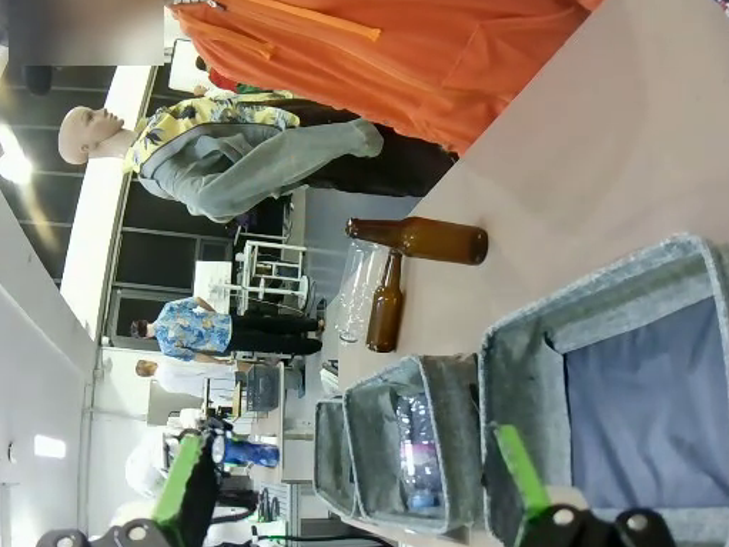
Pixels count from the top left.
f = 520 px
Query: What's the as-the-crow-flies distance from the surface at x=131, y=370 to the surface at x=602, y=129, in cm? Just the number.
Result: 595.3
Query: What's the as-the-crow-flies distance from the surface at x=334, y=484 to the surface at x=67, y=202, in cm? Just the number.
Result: 563.8
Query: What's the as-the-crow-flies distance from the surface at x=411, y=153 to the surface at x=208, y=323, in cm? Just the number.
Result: 327.0
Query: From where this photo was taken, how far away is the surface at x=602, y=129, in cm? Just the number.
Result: 48.3
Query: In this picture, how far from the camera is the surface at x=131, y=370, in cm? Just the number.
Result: 549.4
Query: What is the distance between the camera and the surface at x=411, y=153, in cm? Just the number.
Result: 144.7
